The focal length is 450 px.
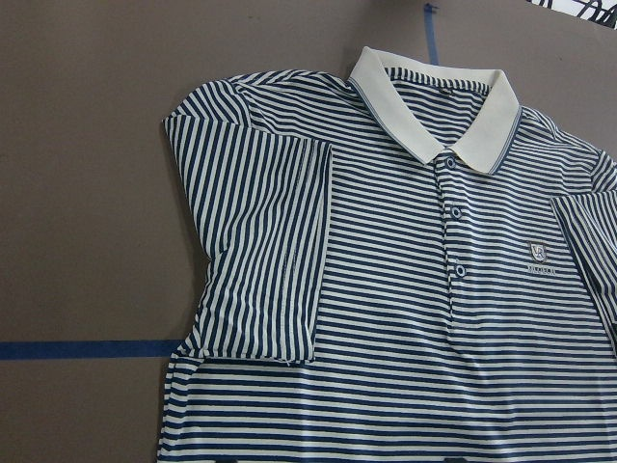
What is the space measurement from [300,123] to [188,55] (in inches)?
4.07

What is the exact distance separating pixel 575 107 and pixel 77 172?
1.677ft

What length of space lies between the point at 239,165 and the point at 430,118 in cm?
19.9

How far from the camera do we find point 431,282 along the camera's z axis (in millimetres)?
361

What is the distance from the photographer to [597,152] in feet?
1.575

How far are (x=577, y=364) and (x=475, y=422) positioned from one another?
4.95 inches

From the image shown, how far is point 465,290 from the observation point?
1.201 feet

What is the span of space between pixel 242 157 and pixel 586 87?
1.443ft

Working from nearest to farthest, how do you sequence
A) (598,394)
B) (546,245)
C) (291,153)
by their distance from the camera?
(291,153)
(598,394)
(546,245)

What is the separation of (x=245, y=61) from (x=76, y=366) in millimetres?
262

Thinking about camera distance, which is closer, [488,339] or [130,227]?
[130,227]

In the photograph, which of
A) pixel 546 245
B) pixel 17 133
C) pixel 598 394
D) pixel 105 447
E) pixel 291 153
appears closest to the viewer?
pixel 105 447

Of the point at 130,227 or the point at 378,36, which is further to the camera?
the point at 378,36

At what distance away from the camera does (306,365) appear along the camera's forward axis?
302mm

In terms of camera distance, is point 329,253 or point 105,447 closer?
point 105,447

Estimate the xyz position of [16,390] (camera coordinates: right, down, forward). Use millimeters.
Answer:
(-162, 86, 247)

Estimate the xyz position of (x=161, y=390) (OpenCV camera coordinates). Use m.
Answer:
(-0.089, 0.095, 0.272)

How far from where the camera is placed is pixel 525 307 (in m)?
0.385

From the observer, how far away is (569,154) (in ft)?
1.537

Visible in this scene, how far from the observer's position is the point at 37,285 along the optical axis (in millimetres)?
268

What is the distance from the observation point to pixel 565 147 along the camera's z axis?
0.470m

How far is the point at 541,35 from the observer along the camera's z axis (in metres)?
0.529

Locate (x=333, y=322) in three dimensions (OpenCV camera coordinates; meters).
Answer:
(0.017, 0.063, 0.321)
